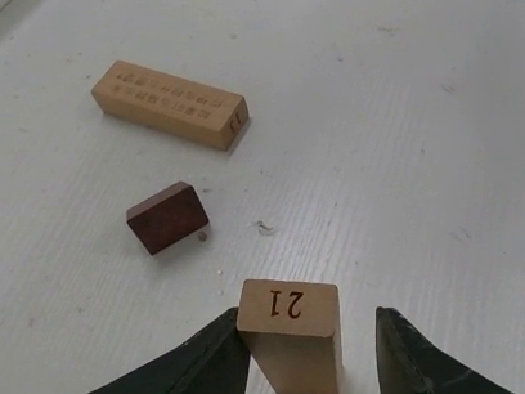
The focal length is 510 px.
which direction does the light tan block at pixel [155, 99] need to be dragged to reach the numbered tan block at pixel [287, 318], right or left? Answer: right
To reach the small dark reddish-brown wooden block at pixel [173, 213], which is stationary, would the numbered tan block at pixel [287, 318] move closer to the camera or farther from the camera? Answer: farther
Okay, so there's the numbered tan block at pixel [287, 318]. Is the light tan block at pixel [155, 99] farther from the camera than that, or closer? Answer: farther
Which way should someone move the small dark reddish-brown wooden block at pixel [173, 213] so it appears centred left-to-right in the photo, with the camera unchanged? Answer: right
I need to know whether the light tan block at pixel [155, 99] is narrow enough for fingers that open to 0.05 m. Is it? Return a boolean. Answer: true
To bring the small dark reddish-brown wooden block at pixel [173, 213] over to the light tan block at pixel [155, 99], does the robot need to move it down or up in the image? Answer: up
